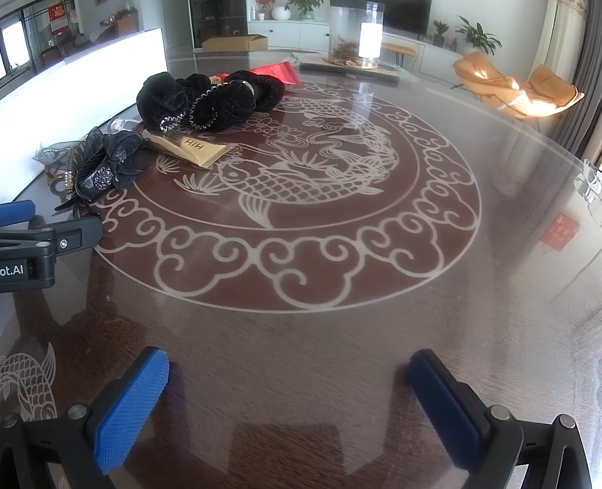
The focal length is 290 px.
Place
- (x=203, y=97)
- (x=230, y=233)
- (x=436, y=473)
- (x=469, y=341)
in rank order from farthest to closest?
(x=203, y=97) → (x=230, y=233) → (x=469, y=341) → (x=436, y=473)

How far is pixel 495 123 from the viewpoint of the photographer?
1.129ft

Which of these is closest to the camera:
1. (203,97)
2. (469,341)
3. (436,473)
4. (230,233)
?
(436,473)

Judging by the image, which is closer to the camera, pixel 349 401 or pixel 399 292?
pixel 349 401

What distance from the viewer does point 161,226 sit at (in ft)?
0.53

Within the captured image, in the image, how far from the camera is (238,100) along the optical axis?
8.73 inches

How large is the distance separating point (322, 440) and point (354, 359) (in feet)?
0.12

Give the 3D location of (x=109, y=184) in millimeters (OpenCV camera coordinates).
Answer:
(-147, -50, 182)

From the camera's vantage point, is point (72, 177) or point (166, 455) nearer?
point (166, 455)

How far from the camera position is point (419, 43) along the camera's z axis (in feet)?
6.14

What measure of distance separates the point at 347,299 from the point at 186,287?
0.266 ft

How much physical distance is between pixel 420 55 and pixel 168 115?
261.7cm

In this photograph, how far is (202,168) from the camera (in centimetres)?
20.2

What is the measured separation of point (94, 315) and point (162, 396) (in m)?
0.06

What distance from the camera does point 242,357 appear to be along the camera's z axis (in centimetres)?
11.4

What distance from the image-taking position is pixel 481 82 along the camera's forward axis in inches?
51.72

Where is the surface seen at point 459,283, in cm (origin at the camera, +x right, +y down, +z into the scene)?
(9.1, 2.1, 14.5)

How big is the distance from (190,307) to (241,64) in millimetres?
453

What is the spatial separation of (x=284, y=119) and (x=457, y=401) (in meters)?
0.26

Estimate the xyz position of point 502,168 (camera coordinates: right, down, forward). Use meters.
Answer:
(0.217, -0.087, 0.244)

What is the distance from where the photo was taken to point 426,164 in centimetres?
22.4

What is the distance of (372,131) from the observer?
10.00 inches

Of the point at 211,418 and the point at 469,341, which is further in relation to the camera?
the point at 469,341
